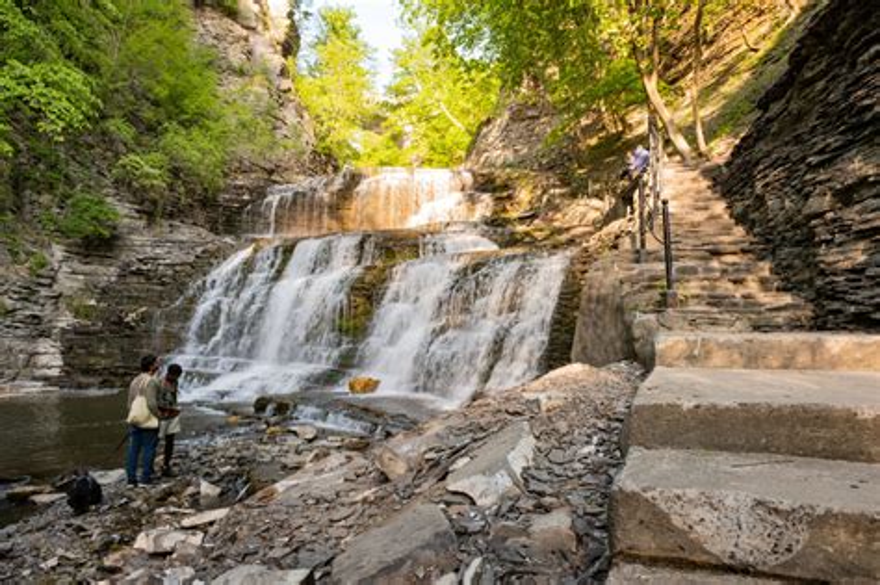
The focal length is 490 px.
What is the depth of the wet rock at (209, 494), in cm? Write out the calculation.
Opposite edges: (204, 480), (204, 508)
Physical span ≈ 31.7 cm
Span in pixels = 508 − 480 = 28 px
Depth = focal length × physical span ÷ span in pixels = 490 × 31.7 ÷ 28 = 554.8 cm
